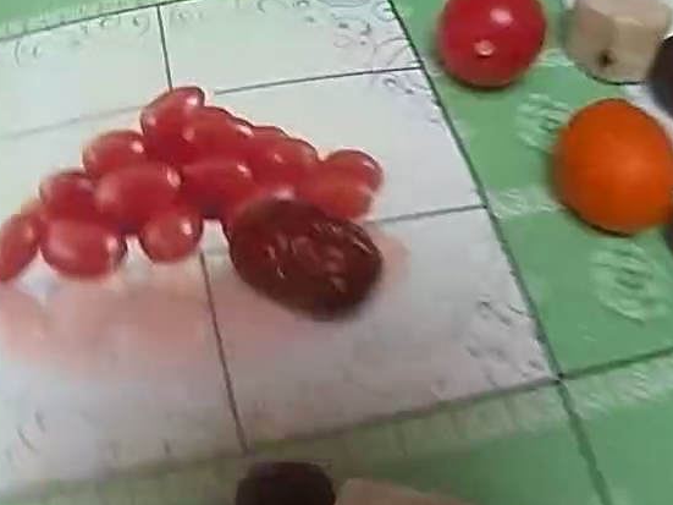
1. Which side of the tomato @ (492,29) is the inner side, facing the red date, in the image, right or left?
left
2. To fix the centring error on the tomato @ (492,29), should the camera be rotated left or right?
right
